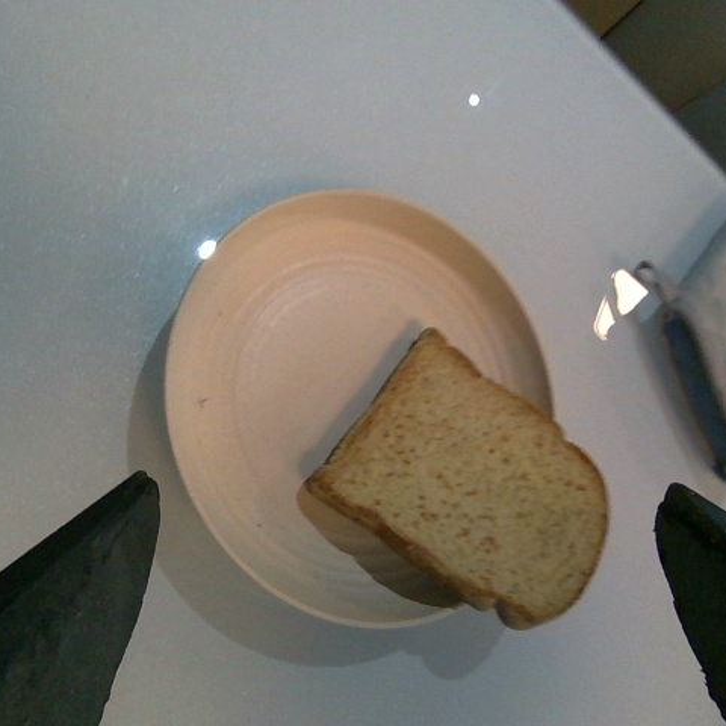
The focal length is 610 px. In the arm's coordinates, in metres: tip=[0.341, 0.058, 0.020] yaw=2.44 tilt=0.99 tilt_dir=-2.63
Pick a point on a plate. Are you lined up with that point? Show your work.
Plate: pixel (276, 335)
Going straight down, the gripper lands at: (147, 563)
Error right in the picture ≈ 0.048 m
Error up in the picture ≈ 0.117 m
Picture right, in the arm's axes = (cos(yaw), sin(yaw)) = (cos(2.44), sin(2.44)) = (-0.764, 0.645)
Picture up, in the arm's axes = (-sin(yaw), cos(yaw)) = (-0.645, -0.764)
Move = error right * picture right + error up * picture up = 0.048 * (-0.764, 0.645) + 0.117 * (-0.645, -0.764) = (-0.112, -0.058) m
Target = tip + move = (0.341, 0.058) + (-0.112, -0.058) = (0.229, 0.000) m
Length of the move = sqrt((-0.112)^2 + (-0.058)^2) = 0.126 m
Lined up (within 0.02 m)? 0.126 >= 0.02, so no
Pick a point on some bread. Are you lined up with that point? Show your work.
Bread: pixel (471, 484)
Going straight down, the gripper lands at: (147, 563)
Error right in the picture ≈ 0.143 m
Error up in the picture ≈ 0.042 m
Picture right, in the arm's axes = (cos(yaw), sin(yaw)) = (cos(2.44), sin(2.44)) = (-0.764, 0.645)
Picture up, in the arm's axes = (-sin(yaw), cos(yaw)) = (-0.645, -0.764)
Move = error right * picture right + error up * picture up = 0.143 * (-0.764, 0.645) + 0.042 * (-0.645, -0.764) = (-0.136, 0.060) m
Target = tip + move = (0.341, 0.058) + (-0.136, 0.060) = (0.205, 0.118) m
Length of the move = sqrt((-0.136)^2 + 0.060^2) = 0.149 m
Lined up (within 0.02 m)? 0.149 >= 0.02, so no
